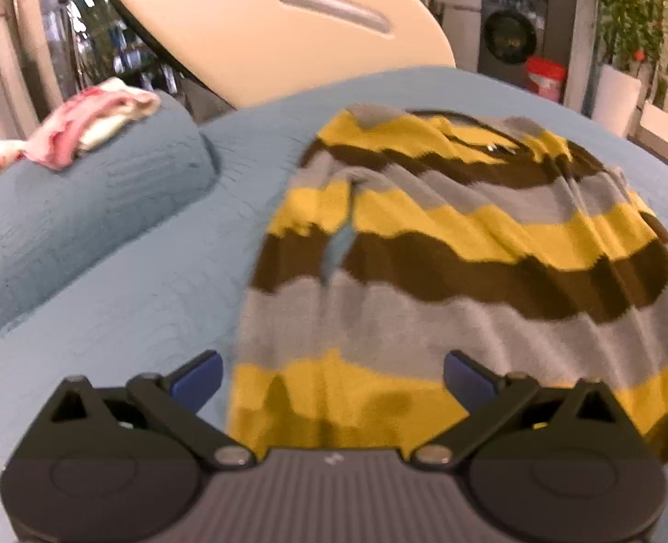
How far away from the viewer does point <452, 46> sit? 233 centimetres.
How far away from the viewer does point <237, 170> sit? 46 centimetres.
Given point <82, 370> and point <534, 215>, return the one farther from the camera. Point <534, 215>.
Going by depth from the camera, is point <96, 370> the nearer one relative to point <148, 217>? Yep.
